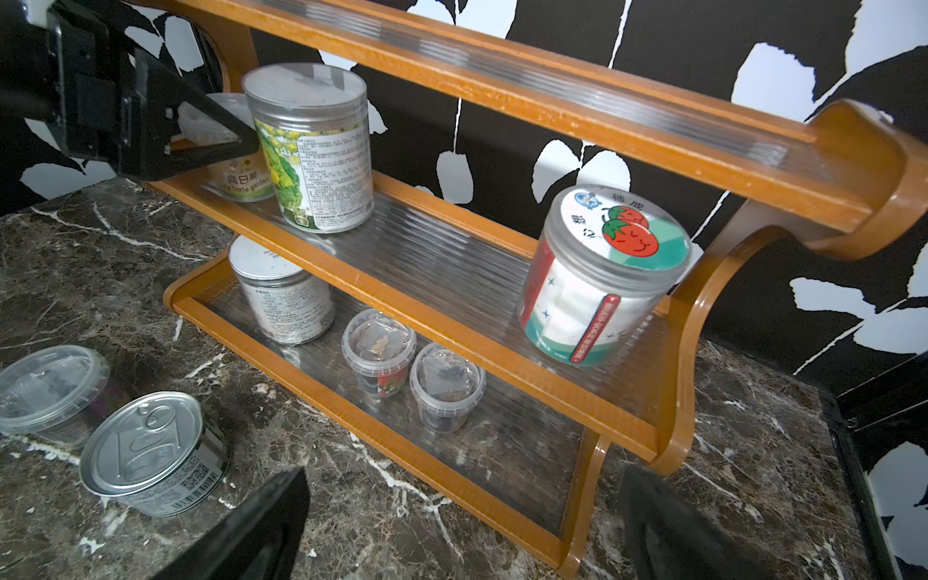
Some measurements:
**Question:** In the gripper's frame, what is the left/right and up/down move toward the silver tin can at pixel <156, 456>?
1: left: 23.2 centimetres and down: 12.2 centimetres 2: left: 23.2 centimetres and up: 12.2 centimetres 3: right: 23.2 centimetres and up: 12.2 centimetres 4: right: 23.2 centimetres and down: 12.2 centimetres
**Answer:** 1: left: 23.2 centimetres and down: 12.2 centimetres

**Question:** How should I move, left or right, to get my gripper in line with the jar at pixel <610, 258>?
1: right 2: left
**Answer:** 1: right

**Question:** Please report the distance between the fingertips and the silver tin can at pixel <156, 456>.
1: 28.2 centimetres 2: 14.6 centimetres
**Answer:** 1: 28.2 centimetres

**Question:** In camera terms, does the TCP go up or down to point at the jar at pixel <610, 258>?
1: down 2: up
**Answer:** 2: up

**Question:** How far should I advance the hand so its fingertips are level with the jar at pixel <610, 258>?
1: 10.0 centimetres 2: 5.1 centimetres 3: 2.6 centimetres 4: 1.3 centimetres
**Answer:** 1: 10.0 centimetres

